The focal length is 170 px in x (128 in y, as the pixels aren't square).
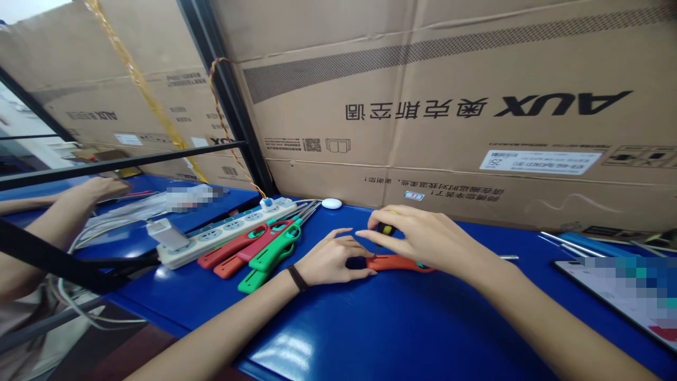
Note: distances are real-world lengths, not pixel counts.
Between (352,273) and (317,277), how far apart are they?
55 mm

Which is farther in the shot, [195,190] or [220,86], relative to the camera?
[195,190]

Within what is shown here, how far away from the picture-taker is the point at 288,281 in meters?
0.230

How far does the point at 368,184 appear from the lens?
1.442ft

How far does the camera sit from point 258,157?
19.30 inches

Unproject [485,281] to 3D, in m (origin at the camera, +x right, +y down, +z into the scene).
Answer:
(0.120, 0.103, 0.145)

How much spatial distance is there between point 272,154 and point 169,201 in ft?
1.336

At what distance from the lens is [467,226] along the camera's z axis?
16.59 inches

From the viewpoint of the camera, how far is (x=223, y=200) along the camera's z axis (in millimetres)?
558

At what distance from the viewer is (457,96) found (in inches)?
10.72

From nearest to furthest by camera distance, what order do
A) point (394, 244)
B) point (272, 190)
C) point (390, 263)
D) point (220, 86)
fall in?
point (394, 244), point (390, 263), point (220, 86), point (272, 190)

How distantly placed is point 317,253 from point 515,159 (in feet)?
1.326

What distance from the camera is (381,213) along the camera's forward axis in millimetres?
199

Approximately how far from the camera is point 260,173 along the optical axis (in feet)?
1.699

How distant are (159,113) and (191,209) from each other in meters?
0.406

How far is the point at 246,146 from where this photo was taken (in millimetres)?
458

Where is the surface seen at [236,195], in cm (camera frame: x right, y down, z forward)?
(-37.6, 2.1, 59.3)

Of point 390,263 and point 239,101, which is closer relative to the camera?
point 390,263

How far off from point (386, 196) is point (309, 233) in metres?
0.233

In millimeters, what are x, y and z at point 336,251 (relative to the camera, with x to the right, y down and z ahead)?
(-11, 120, 251)

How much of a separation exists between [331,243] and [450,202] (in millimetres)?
315

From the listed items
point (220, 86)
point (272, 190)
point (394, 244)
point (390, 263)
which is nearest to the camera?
point (394, 244)

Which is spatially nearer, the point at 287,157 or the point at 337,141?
the point at 337,141
